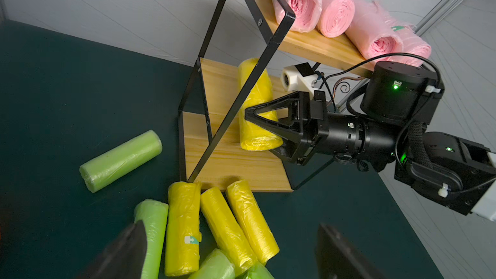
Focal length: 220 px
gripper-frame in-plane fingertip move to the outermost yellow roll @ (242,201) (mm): 20 to the right / 242 down
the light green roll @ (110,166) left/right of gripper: left
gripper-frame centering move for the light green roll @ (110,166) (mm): 210 to the left / 152 down
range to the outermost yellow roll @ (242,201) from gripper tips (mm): 345
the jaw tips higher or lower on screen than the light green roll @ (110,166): lower
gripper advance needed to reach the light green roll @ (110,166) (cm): 23.2
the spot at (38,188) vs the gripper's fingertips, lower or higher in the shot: higher
